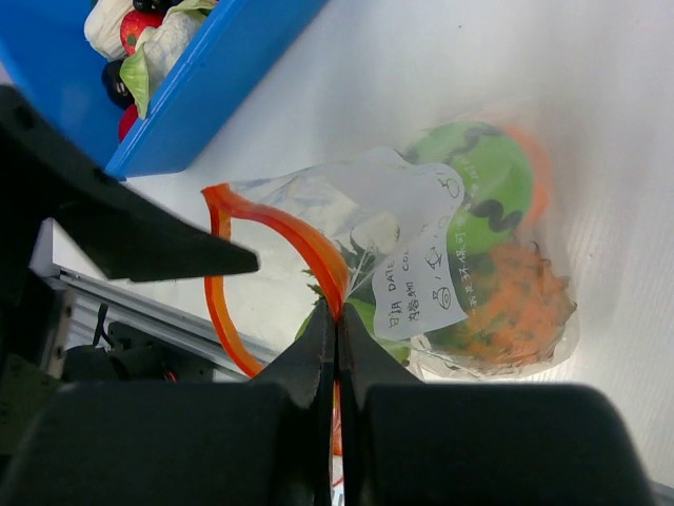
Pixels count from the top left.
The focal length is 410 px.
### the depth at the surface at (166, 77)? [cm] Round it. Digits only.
35

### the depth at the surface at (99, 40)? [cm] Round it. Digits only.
50

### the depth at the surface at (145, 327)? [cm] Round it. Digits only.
58

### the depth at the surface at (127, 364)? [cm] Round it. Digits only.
52

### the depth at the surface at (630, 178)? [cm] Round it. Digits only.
32

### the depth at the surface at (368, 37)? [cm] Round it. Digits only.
40

